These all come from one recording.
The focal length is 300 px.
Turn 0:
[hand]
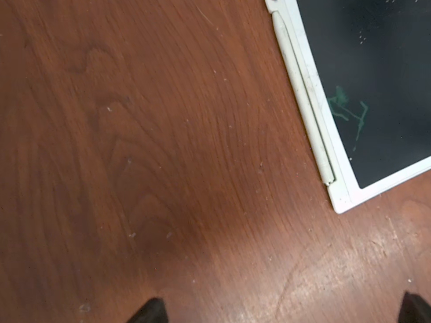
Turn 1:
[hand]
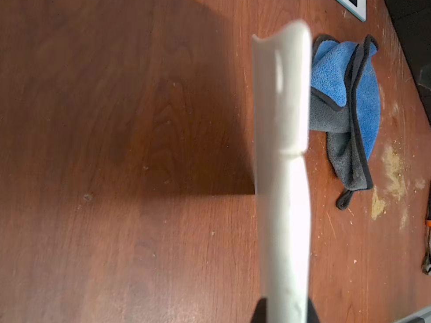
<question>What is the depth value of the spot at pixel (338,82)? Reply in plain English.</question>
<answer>Roughly 37.9 centimetres.</answer>
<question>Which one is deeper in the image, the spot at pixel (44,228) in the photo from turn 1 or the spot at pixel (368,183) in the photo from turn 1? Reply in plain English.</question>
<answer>the spot at pixel (368,183) in the photo from turn 1</answer>
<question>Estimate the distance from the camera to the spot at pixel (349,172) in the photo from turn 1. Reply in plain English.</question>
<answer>Somewhere near 39.5 centimetres.</answer>
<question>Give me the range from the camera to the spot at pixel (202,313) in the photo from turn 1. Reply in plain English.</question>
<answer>The camera is 29.1 centimetres from the spot at pixel (202,313) in the photo from turn 1.</answer>
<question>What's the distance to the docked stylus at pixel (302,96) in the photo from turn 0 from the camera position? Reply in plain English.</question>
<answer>Looks like 19.5 centimetres.</answer>
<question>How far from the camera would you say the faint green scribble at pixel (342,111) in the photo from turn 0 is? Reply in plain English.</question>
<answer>About 19.4 centimetres.</answer>
